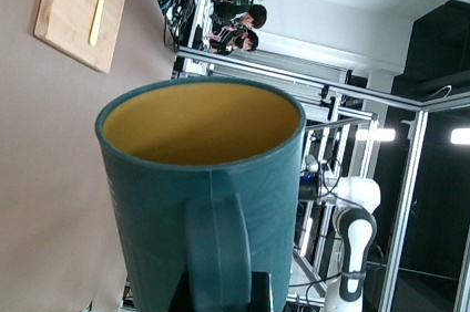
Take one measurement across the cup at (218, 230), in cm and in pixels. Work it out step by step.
Actual size ≈ 6.9 cm
Opposite edges: (123, 252), (294, 214)
Apparent size = sqrt((294 - 123)^2 + (252 - 214)^2) = 175 px
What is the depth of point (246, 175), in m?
0.142
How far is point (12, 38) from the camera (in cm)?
53.0
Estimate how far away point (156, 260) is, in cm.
15.7
